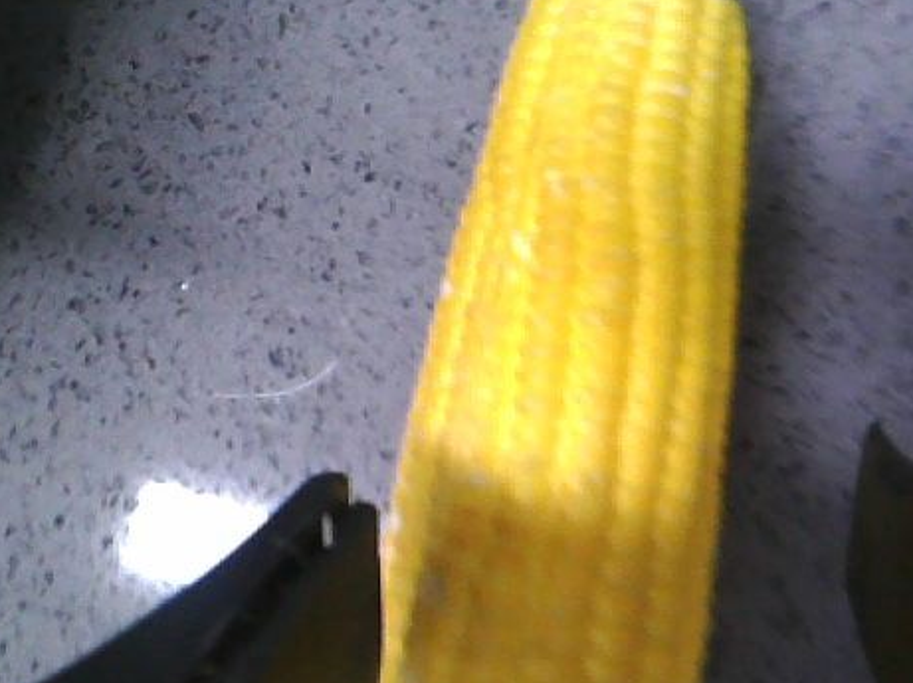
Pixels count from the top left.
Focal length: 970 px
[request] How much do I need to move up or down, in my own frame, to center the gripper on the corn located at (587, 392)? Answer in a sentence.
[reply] You need 0.007 m up.
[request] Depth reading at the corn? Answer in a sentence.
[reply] That's 0.135 m.
